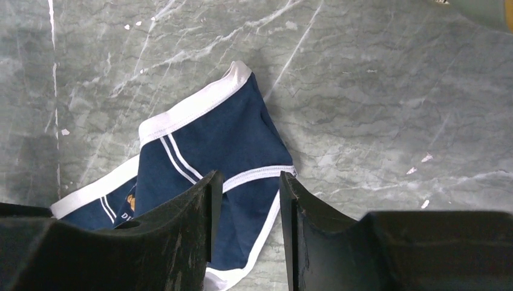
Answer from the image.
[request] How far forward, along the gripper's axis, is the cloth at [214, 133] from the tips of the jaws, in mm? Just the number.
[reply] 59
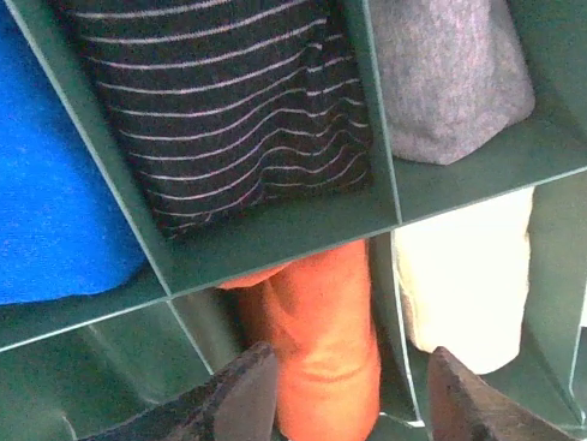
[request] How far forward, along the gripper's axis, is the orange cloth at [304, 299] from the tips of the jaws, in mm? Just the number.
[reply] 14
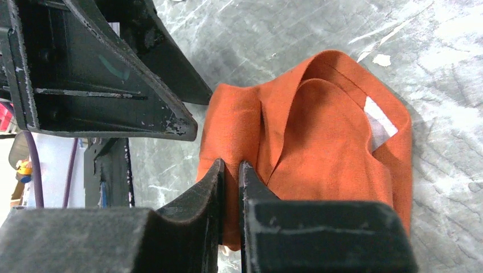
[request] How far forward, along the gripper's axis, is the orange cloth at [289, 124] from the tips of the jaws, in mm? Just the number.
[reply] 16
